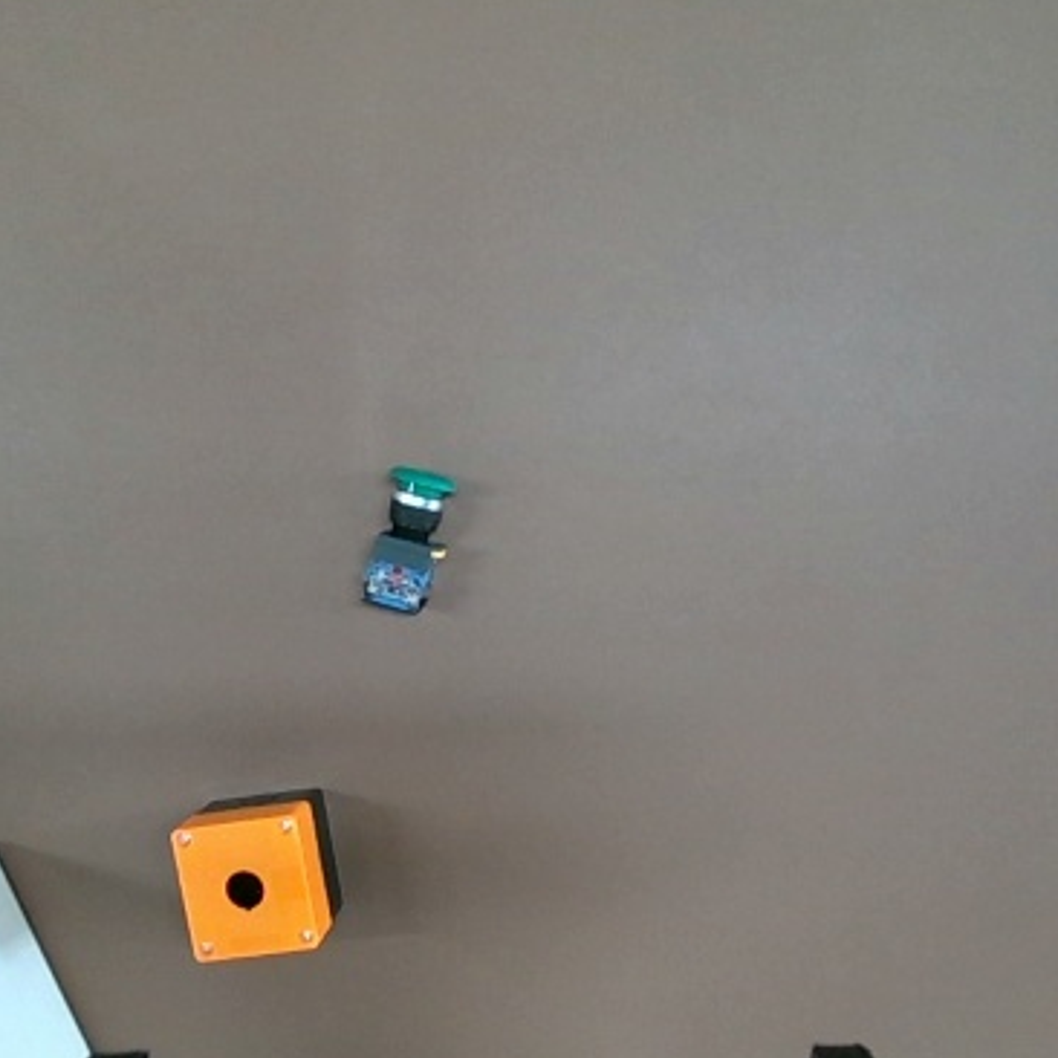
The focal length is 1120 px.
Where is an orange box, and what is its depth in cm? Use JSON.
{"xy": [255, 871], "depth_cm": 61.8}
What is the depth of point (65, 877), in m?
0.69
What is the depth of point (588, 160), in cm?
62.0
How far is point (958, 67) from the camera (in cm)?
60.4
